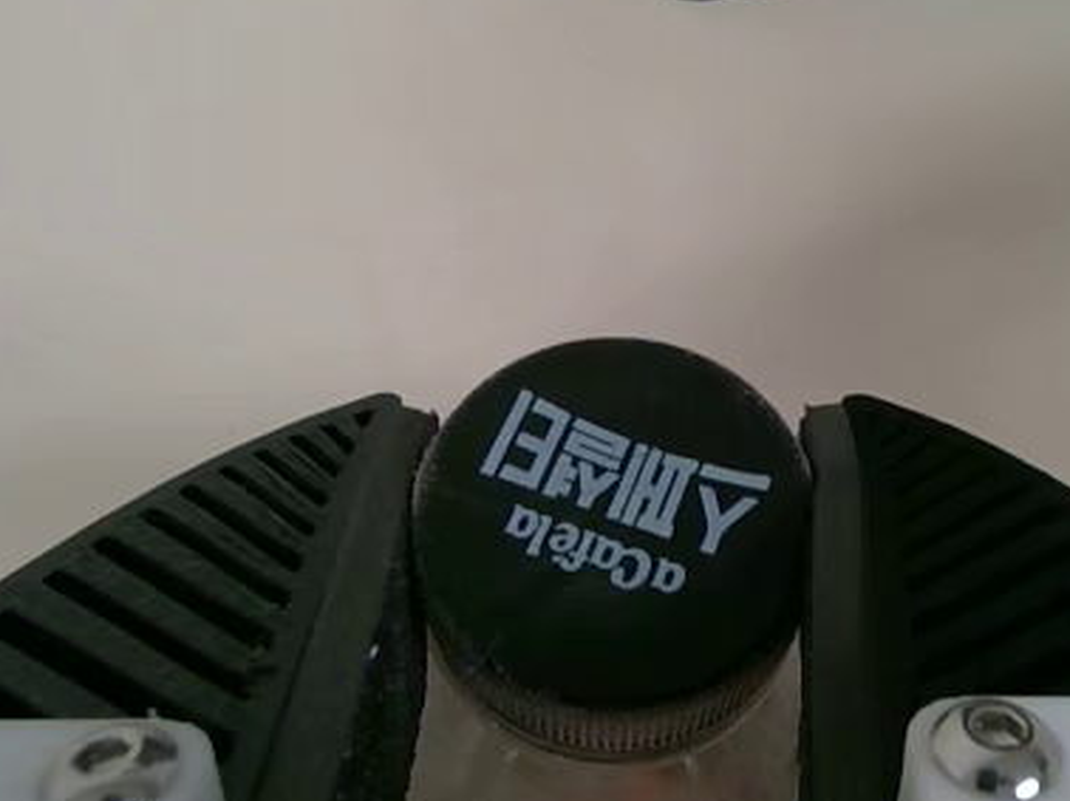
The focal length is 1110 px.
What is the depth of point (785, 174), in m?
0.34
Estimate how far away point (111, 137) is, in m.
0.33
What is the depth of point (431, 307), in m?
0.31
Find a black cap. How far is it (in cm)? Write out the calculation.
Location: (607, 530)
Opposite edges: (611, 341), (611, 757)
Size in the image = 757 - 341 = 416 px
True size ≈ 4.1 cm
Depth = focal length * true size / size in the image = 1110 * 4.1 / 416 = 10.9 cm
